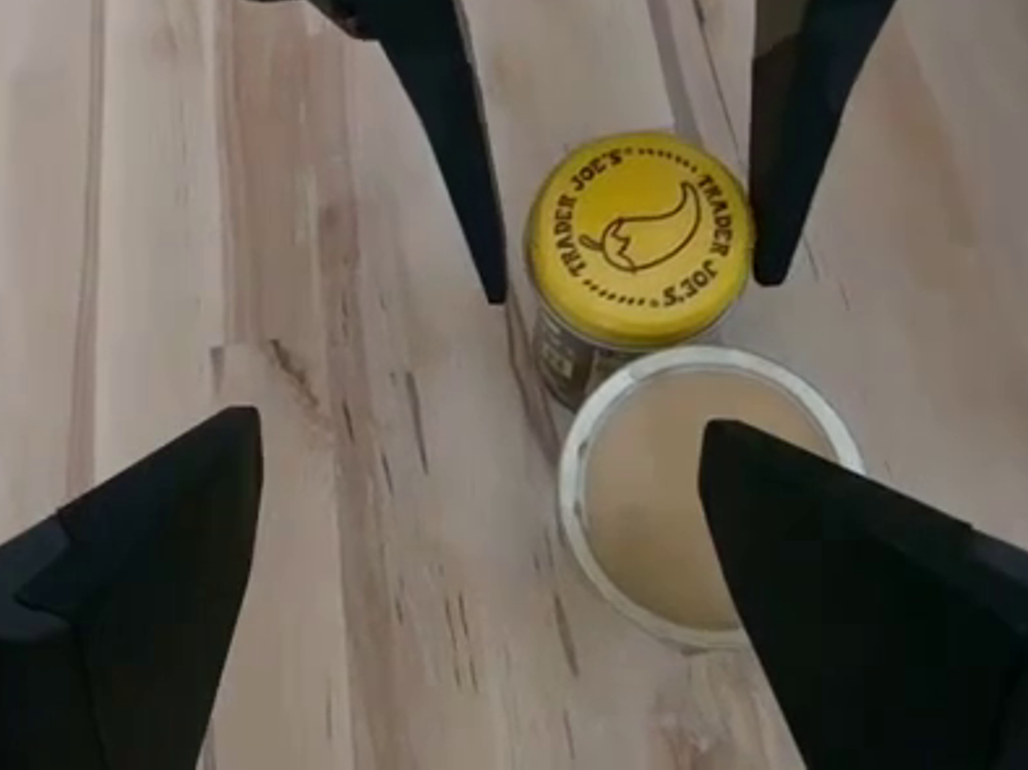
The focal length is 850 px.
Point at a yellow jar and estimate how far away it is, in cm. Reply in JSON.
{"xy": [640, 231], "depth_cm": 18.3}
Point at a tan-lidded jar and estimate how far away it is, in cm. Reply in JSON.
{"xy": [632, 518], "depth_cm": 16.6}
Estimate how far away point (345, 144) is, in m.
0.326
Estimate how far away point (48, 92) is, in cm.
35.5
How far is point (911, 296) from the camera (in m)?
0.276
